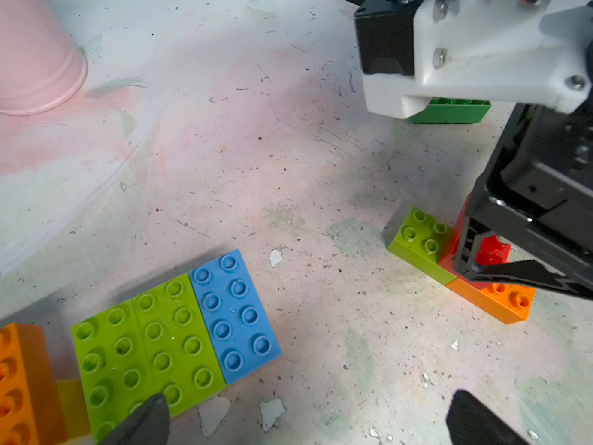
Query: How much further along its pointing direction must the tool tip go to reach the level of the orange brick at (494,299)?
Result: 8.7 centimeters from the fingertips.
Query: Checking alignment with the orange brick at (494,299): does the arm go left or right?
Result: Right for the orange brick at (494,299).
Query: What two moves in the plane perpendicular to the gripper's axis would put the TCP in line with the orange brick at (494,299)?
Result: Move the gripper 12.1 centimeters to the right and 3.4 centimeters down.
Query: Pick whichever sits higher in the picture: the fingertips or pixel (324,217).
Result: Pixel (324,217) is higher in the picture.
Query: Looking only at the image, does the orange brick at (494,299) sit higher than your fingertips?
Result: Yes.
